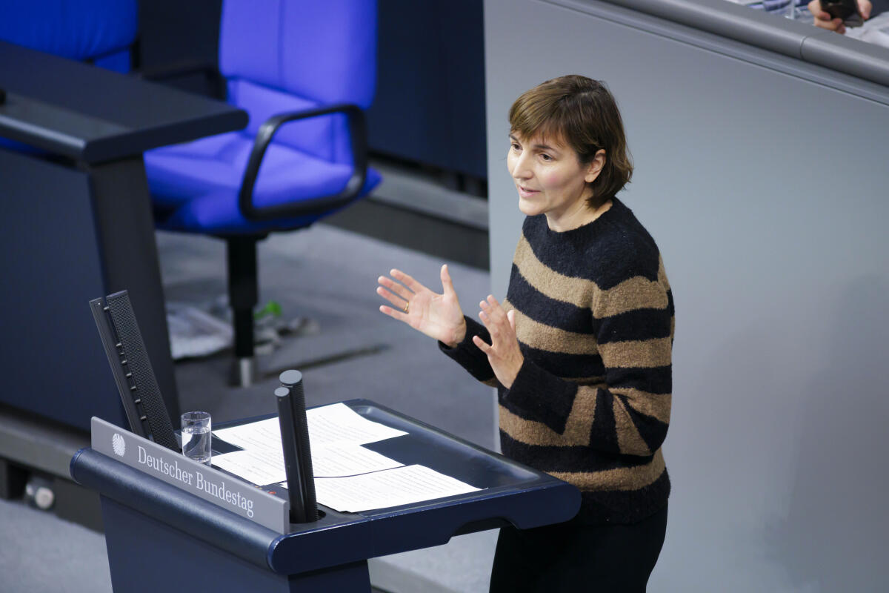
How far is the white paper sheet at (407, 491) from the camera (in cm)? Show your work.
Opposite edges: (319, 503), (466, 482)
True size ≈ 23.2 cm
Size in the image = √((466 − 319)² + (503 − 482)²) = 148 px
Focal length ≈ 4900 px
Depth = focal length × true size / size in the image = 4900 × 23.2 / 148 = 768.1 cm
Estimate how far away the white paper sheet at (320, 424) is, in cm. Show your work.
Opposite edges: (214, 435), (387, 426)
True size ≈ 28.1 cm
Size in the image = √((387 − 214)² + (435 − 426)²) = 173 px
Depth = focal length × true size / size in the image = 4900 × 28.1 / 173 = 795.9 cm
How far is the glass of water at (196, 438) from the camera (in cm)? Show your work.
Opposite edges: (196, 411), (196, 462)
True size ≈ 8.1 cm
Size in the image = 462 − 411 = 51 px
Depth = focal length × true size / size in the image = 4900 × 8.1 / 51 = 778.2 cm
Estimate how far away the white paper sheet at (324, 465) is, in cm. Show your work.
Opposite edges: (221, 469), (398, 462)
True size ≈ 28.1 cm
Size in the image = √((398 − 221)² + (469 − 462)²) = 177 px
Depth = focal length × true size / size in the image = 4900 × 28.1 / 177 = 777.9 cm
